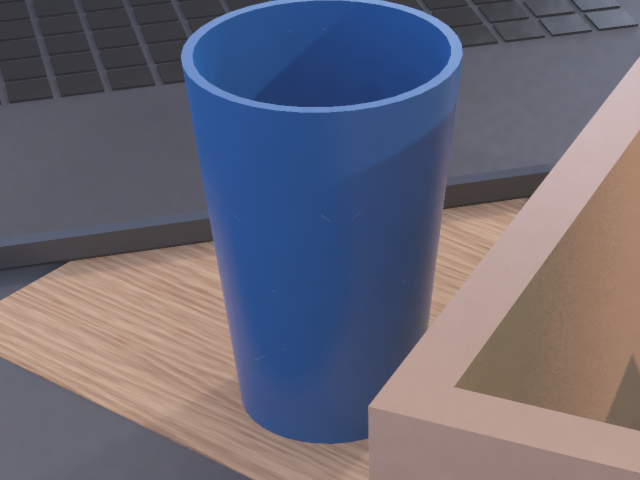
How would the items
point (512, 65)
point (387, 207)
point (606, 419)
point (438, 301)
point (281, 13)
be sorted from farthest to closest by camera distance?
point (512, 65), point (438, 301), point (281, 13), point (387, 207), point (606, 419)

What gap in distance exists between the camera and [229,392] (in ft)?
1.891

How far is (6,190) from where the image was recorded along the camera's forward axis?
663mm

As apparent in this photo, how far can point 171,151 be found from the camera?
685mm

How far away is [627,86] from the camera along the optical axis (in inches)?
18.56

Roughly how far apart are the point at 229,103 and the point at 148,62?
25.8 centimetres

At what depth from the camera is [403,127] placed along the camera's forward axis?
50.0cm

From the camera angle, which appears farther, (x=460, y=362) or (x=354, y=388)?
(x=354, y=388)

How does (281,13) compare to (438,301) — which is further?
(438,301)

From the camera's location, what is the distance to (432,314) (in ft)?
2.005

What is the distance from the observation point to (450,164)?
672 mm

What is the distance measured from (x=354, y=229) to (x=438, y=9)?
11.53 inches

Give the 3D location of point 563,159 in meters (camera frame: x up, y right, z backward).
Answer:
(0.018, 0.054, -0.440)

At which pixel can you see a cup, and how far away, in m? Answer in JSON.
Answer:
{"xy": [323, 196], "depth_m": 0.504}

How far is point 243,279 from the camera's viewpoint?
531mm

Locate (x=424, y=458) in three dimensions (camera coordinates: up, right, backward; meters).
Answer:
(-0.040, 0.019, -0.357)

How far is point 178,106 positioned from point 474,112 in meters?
0.107

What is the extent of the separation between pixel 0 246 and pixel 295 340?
0.141m
